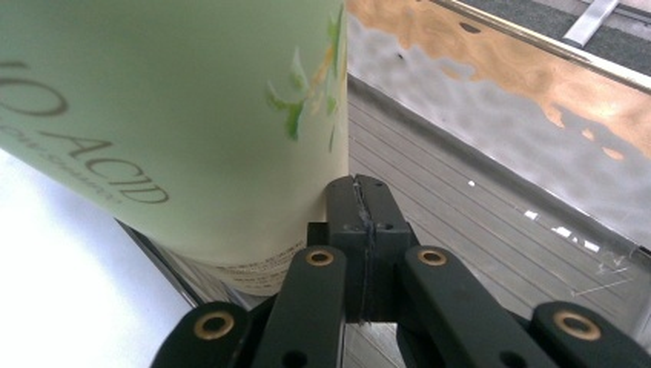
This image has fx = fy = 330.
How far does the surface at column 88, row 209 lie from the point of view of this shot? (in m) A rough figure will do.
0.19 metres or so.
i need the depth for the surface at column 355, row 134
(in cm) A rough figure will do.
Approximately 20 centimetres.
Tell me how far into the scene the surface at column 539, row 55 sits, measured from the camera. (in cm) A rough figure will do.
The camera is 13 centimetres from the surface at column 539, row 55.
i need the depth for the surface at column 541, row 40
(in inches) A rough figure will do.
Somewhere near 5 inches.
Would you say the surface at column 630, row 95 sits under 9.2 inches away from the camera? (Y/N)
Y
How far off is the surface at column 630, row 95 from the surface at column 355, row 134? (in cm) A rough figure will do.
I'd say 12 centimetres.
